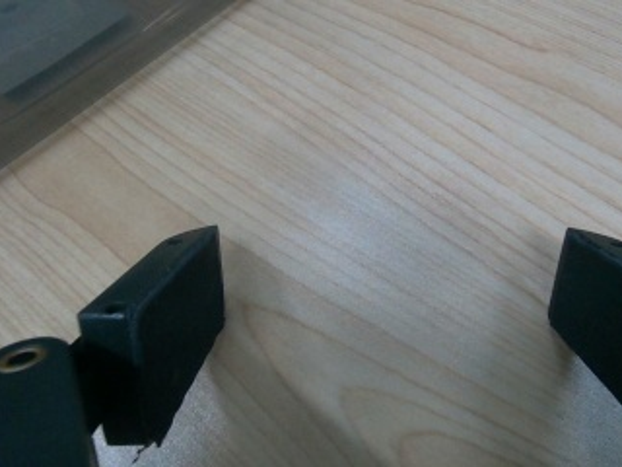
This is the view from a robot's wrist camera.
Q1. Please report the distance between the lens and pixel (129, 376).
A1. Roughly 6 centimetres

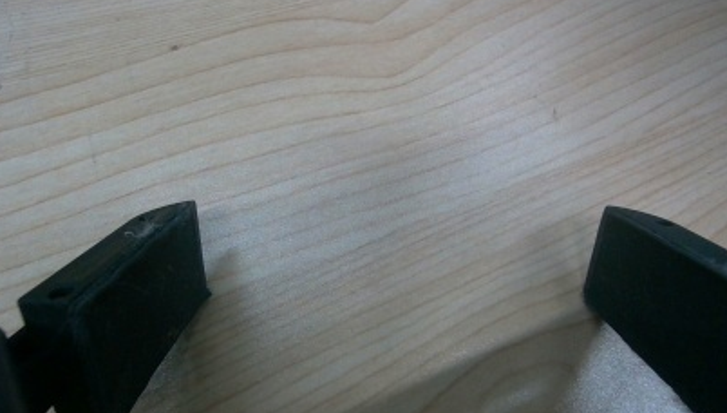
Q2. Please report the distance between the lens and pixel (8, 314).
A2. Roughly 9 centimetres

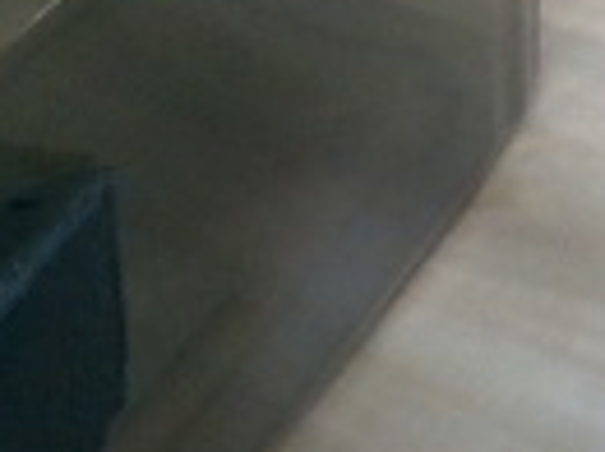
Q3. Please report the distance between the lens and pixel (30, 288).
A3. Roughly 8 centimetres

